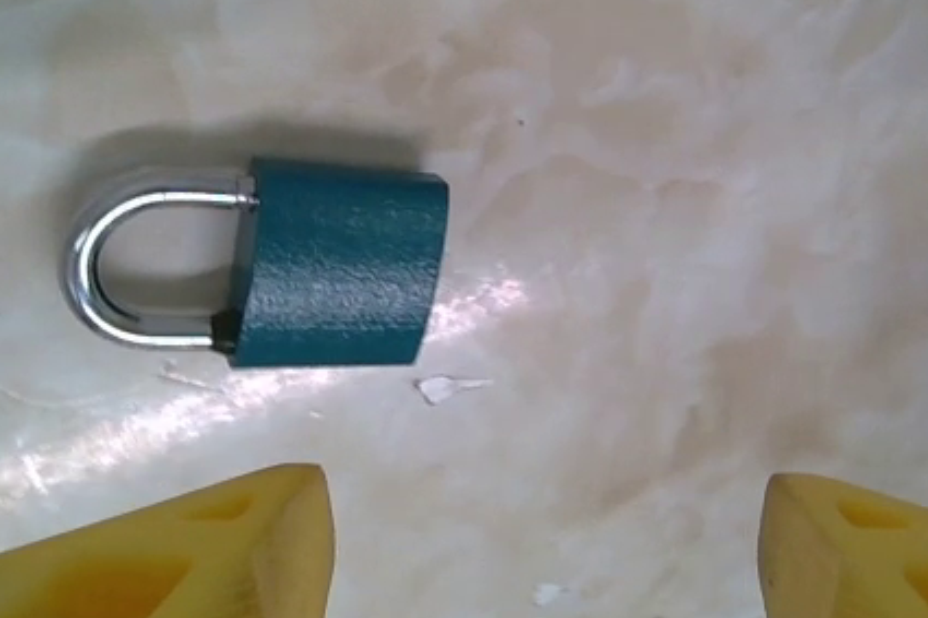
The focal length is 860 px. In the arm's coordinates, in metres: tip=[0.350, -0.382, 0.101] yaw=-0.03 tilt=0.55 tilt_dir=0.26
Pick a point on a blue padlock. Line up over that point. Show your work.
Blue padlock: pixel (339, 256)
Where the gripper would land: (345, 290)
Error right in the picture ≈ 0.000 m
Error up in the picture ≈ 0.007 m
Picture right, in the arm's axes = (cos(yaw), sin(yaw)) = (cos(-0.03), sin(-0.03)) = (1.000, -0.030)
Picture up, in the arm's axes = (-sin(yaw), cos(yaw)) = (0.030, 1.000)
Move = error right × picture right + error up × picture up = 0.000 × (1.000, -0.030) + 0.007 × (0.030, 1.000) = (0.000, 0.007) m
New position = tip + move = (0.350, -0.382) + (0.000, 0.007) = (0.350, -0.375) m
Distance to move = √(0.000² + 0.007²) = 0.007 m
Lined up already (within 0.02 m)? 0.007 < 0.02, so yes
